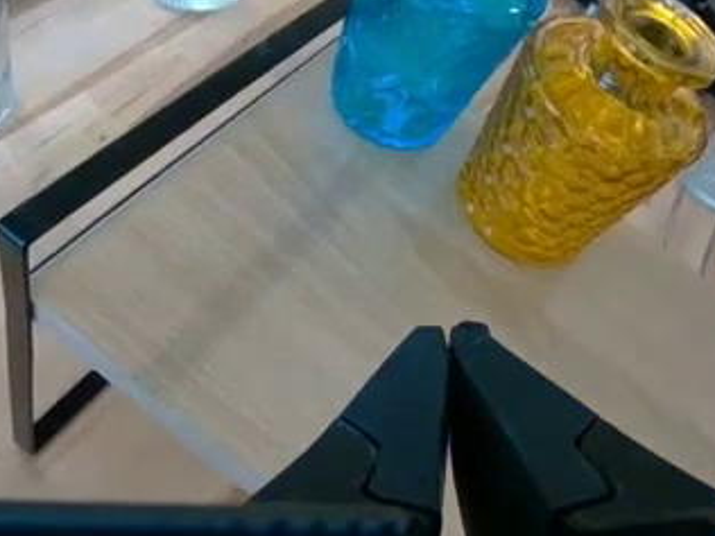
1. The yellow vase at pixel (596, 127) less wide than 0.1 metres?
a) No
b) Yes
b
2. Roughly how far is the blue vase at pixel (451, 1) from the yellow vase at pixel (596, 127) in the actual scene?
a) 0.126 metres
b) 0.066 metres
b
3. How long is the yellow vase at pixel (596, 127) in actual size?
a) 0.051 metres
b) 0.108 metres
b
